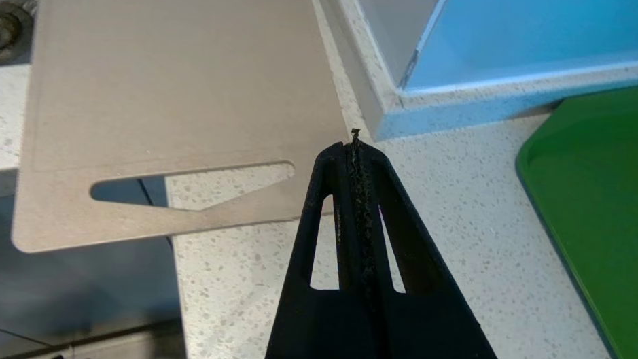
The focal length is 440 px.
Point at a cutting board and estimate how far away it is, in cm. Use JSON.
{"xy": [181, 86], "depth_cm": 34.1}
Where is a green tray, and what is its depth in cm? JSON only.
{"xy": [628, 164], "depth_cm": 36.5}
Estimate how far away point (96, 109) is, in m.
0.32
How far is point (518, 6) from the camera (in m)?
0.26
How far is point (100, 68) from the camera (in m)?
0.34
